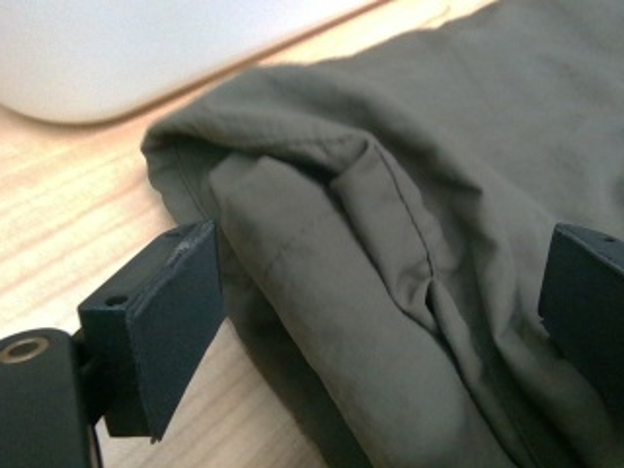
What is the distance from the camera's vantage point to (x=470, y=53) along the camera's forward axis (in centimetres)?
15.5

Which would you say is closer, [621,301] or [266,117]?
[621,301]

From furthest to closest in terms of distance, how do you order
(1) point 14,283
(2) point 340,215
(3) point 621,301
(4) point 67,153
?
(4) point 67,153 → (1) point 14,283 → (2) point 340,215 → (3) point 621,301

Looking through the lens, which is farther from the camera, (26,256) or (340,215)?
(26,256)

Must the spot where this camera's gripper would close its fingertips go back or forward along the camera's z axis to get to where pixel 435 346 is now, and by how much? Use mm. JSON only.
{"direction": "back", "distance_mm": 21}

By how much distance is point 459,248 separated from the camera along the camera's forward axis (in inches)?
3.95

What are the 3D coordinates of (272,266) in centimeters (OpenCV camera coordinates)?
(-0.8, 0.7, 9.1)

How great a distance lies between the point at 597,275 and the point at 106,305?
83 mm

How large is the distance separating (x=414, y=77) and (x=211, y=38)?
70 mm

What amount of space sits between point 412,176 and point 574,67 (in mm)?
109

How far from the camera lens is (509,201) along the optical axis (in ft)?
0.343

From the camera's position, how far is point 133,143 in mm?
147

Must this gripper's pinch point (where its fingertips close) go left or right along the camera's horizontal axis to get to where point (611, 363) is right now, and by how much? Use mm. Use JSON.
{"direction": "right", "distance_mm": 35}

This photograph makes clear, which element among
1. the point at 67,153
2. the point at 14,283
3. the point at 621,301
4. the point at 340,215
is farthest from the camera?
the point at 67,153

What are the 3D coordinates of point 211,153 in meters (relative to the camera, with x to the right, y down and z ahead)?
(-0.026, -0.021, 0.113)

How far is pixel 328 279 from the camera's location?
89 millimetres

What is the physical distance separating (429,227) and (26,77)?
12.3 cm

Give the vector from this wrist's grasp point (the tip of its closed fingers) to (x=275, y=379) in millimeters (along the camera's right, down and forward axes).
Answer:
(-27, 31, 1)

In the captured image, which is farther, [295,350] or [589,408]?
[295,350]

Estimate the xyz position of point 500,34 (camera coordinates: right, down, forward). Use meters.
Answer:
(0.074, -0.079, 0.162)

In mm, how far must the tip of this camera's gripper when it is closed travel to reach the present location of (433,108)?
63

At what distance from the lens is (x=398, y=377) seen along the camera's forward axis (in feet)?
0.279

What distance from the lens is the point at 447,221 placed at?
101 millimetres

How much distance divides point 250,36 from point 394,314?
117 millimetres

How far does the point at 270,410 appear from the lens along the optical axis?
4.38 inches

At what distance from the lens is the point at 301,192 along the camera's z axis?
9.4 centimetres

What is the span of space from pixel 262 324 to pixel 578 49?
0.165m
